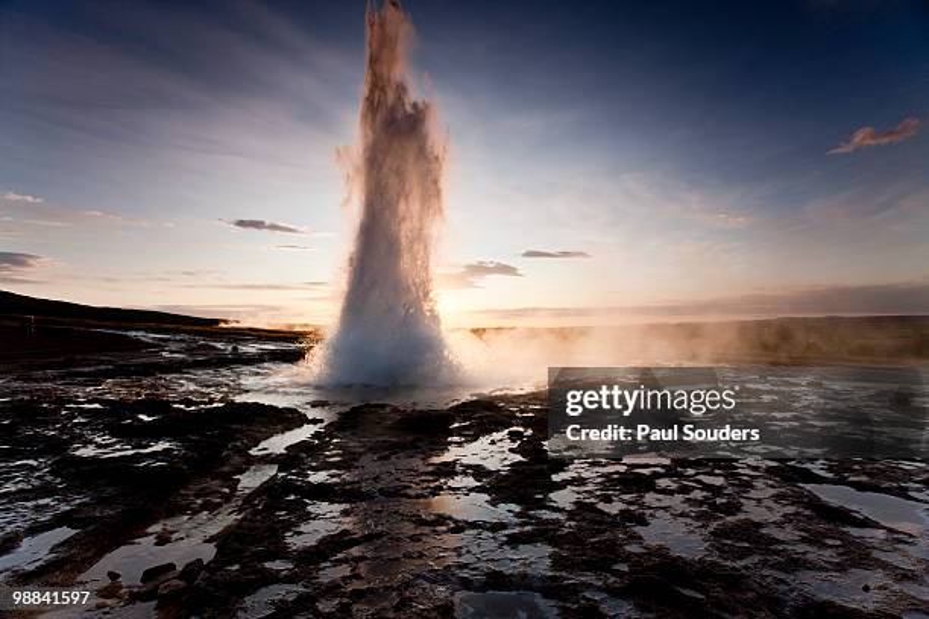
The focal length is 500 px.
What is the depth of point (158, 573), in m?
5.164
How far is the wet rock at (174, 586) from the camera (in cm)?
482.4
